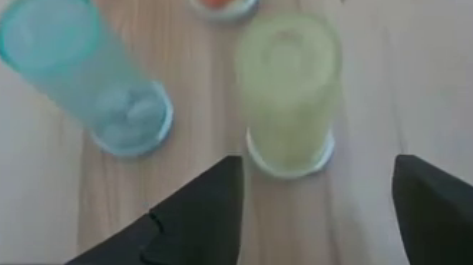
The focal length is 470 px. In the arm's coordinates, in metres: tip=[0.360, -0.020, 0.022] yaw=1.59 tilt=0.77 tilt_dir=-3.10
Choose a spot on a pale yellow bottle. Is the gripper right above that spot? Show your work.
Pale yellow bottle: at (288, 93)
Spot straight below the gripper: (312, 201)
Gap right in the picture ≈ -0.007 m
Gap up in the picture ≈ 0.010 m
Picture right, in the arm's axes = (cos(yaw), sin(yaw)) = (cos(1.59), sin(1.59)) = (-0.019, 1.000)
Picture up, in the arm's axes = (-sin(yaw), cos(yaw)) = (-1.000, -0.019)
Move = gap right * picture right + gap up * picture up = -0.007 * (-0.019, 1.000) + 0.010 * (-1.000, -0.019) = (-0.010, -0.007) m
Target = tip + move = (0.360, -0.020) + (-0.010, -0.007) = (0.350, -0.027) m
Distance to move = sqrt((-0.010)^2 + (-0.007)^2) = 0.012 m
Lined up (within 0.02 m)? 0.012 < 0.02, so yes
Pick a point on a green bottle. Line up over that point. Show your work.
Green bottle: at (83, 70)
Spot straight below the gripper: (312, 201)
Gap right in the picture ≈ -0.052 m
Gap up in the picture ≈ 0.018 m
Picture right, in the arm's axes = (cos(yaw), sin(yaw)) = (cos(1.59), sin(1.59)) = (-0.019, 1.000)
Picture up, in the arm's axes = (-sin(yaw), cos(yaw)) = (-1.000, -0.019)
Move = gap right * picture right + gap up * picture up = -0.052 * (-0.019, 1.000) + 0.018 * (-1.000, -0.019) = (-0.017, -0.052) m
Target = tip + move = (0.360, -0.020) + (-0.017, -0.052) = (0.343, -0.072) m
Distance to move = sqrt((-0.017)^2 + (-0.052)^2) = 0.055 m
Already lined up (within 0.02 m)? 0.055 >= 0.02, so no
